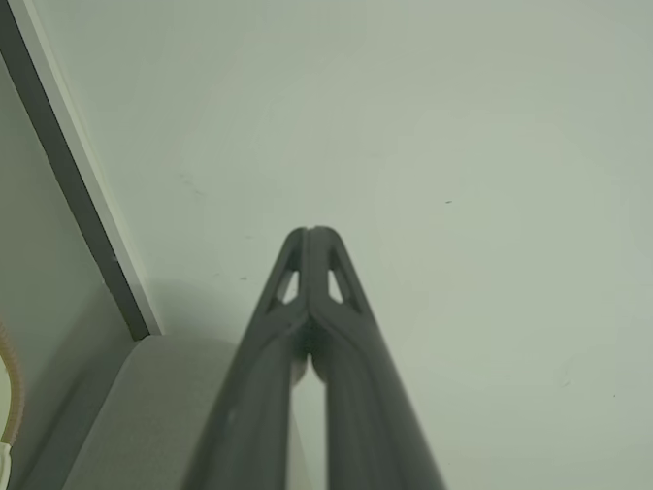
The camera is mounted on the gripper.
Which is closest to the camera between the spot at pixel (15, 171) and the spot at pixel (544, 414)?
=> the spot at pixel (15, 171)
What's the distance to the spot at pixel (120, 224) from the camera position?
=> 0.745 m
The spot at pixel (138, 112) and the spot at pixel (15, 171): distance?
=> 0.200 m
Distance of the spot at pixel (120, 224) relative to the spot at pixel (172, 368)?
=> 0.244 m
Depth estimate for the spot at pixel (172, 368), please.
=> 0.739 m
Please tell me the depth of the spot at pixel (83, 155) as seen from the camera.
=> 0.674 m
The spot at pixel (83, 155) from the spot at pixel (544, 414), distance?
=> 0.949 m
